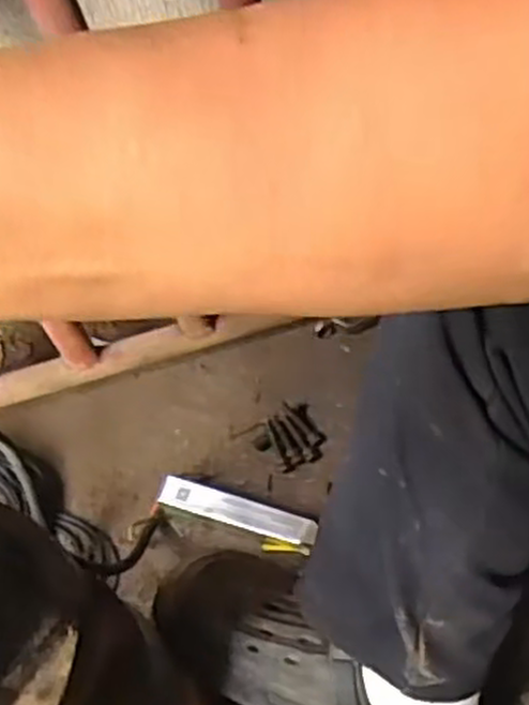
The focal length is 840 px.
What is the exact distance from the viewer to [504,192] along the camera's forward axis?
8.98 inches

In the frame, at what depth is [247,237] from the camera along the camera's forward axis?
23.3 cm

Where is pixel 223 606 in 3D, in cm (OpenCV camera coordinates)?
(-3.1, 19.4, 63.0)

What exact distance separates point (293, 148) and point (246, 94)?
0.017 m

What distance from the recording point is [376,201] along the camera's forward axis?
229 millimetres

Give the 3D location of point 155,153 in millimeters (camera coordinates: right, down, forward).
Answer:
(-25, -47, 221)

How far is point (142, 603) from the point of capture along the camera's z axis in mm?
811

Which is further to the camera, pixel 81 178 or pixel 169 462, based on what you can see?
pixel 169 462

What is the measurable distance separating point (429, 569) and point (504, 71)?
35.5 cm

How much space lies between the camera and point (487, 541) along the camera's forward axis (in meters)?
0.478

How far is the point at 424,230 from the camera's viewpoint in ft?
0.766

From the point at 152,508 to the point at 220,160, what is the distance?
0.661 metres

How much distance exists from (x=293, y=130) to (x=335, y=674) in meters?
0.486

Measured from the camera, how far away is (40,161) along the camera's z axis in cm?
21.8

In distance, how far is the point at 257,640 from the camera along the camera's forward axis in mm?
620

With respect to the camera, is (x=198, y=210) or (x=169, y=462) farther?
(x=169, y=462)

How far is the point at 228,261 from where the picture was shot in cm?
23.7

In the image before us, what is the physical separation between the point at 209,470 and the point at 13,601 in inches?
18.94

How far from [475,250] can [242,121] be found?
0.071 meters

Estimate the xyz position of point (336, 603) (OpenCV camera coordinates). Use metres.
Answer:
(0.051, 0.179, 0.580)
